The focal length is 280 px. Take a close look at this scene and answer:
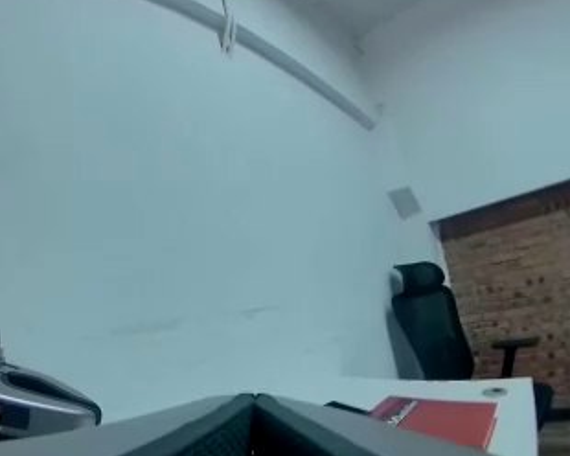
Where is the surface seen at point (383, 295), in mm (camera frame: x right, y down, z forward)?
(494, 324, 1330)

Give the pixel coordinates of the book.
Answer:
[436, 420]

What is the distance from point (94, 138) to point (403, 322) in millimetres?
1357

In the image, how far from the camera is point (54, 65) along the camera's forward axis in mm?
501

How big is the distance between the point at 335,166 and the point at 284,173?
0.431 m

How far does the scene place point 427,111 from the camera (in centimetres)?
182.7

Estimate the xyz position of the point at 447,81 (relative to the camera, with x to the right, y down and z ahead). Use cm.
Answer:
(112.6, -102.2, 173.2)

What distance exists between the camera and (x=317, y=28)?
1751mm

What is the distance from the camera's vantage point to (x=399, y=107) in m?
1.971

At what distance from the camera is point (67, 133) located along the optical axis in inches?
19.36

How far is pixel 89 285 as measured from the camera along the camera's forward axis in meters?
0.442

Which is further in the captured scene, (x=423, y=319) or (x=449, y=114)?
(x=449, y=114)

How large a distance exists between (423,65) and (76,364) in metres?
2.486

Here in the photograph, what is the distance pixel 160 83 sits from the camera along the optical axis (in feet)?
2.382

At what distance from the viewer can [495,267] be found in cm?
156.9

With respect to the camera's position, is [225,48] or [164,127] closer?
[164,127]

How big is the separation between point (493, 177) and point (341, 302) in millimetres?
1312

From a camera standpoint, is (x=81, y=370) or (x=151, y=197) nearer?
(x=81, y=370)
